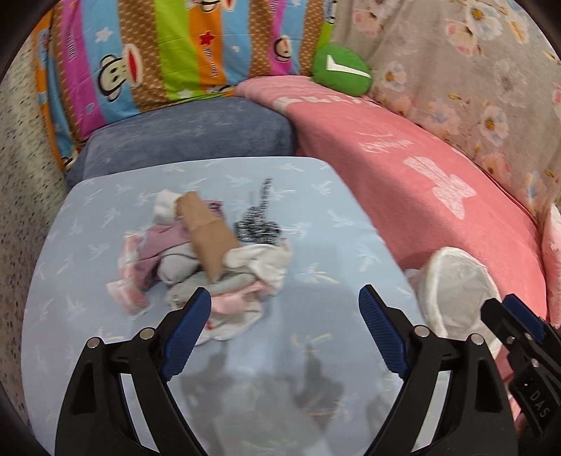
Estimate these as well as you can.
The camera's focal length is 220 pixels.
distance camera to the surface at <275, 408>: 17 cm
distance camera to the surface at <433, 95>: 69 cm
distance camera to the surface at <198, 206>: 25 cm
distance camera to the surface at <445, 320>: 40 cm
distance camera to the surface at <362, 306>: 11 cm
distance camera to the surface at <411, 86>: 76 cm
